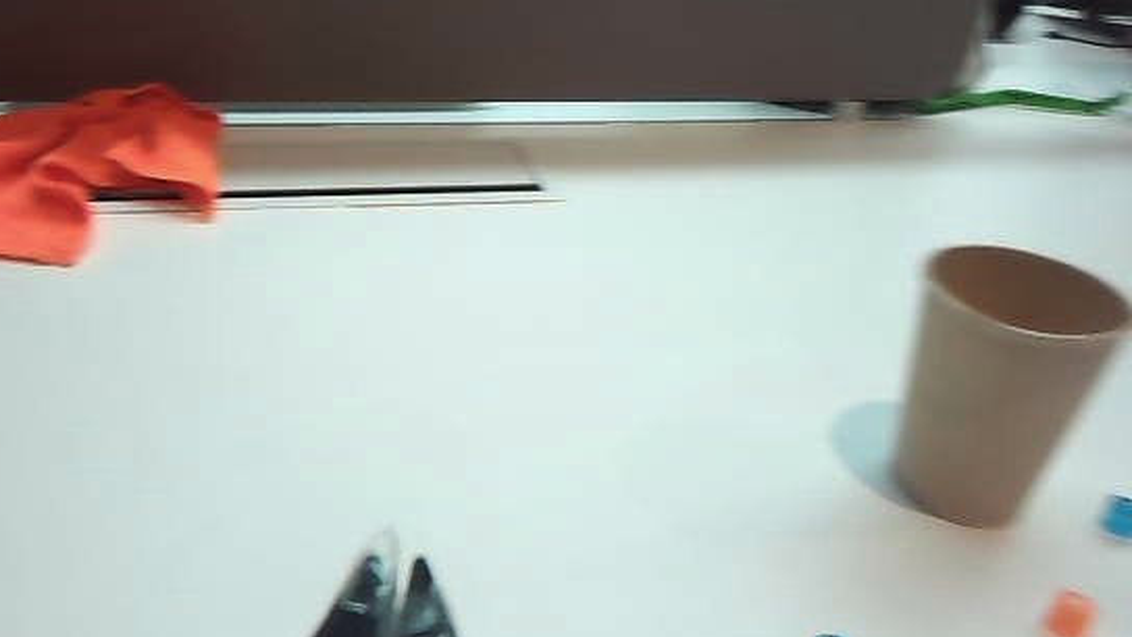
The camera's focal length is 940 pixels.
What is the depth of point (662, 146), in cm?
73.3
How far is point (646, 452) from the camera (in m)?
0.395
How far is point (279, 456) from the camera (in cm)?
37.7
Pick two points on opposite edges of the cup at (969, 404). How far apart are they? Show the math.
Actual size ≈ 11.3 cm
Edges: (914, 507), (1049, 259)
Size in the image = √((1049 - 914)² + (507 - 259)²) = 282 px
